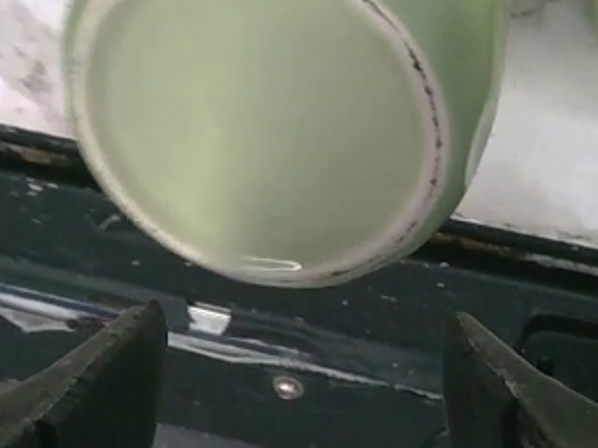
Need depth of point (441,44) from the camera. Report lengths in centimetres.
12.6
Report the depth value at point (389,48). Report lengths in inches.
4.9
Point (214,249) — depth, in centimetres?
16.0
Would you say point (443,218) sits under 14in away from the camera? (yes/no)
yes
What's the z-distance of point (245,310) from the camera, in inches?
11.8
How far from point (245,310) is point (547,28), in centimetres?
15.5
